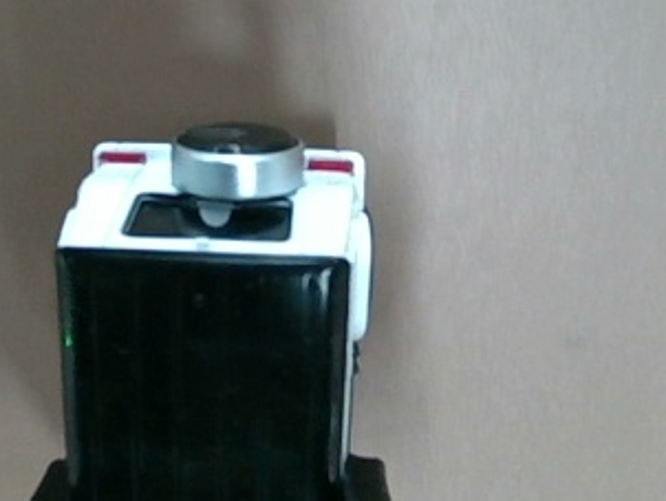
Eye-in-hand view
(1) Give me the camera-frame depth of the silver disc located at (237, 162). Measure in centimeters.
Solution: ~12.6 cm
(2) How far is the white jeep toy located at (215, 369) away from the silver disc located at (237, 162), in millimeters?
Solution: ~30 mm
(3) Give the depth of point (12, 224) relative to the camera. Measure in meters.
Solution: ~0.162 m
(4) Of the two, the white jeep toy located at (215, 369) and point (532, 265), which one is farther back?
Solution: Point (532, 265)
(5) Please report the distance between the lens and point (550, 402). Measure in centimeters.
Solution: ~18.6 cm
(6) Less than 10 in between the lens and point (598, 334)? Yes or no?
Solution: Yes
